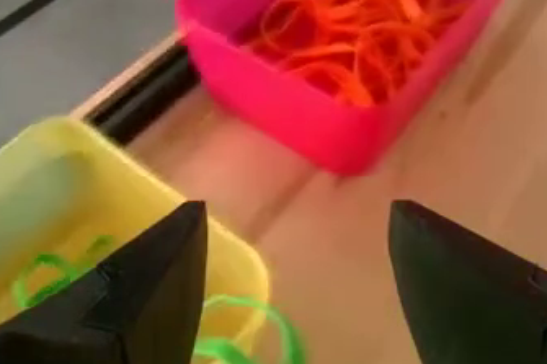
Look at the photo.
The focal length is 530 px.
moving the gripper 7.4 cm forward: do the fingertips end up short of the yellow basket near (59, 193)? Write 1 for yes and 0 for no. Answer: 1
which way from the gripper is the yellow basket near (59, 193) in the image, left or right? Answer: Left
